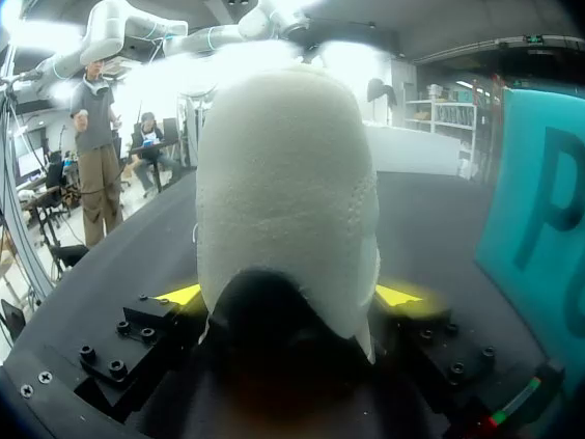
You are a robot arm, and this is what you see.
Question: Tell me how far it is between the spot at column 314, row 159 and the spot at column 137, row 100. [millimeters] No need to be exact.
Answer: 4695 millimetres

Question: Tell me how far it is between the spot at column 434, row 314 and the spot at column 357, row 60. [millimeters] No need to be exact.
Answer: 5157 millimetres

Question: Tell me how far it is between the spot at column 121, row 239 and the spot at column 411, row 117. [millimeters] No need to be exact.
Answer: 5373 millimetres

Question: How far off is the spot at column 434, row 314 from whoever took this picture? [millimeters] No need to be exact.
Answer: 66 millimetres

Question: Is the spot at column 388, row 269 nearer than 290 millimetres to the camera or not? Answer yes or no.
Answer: yes

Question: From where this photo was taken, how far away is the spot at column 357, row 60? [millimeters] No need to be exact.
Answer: 3661 millimetres

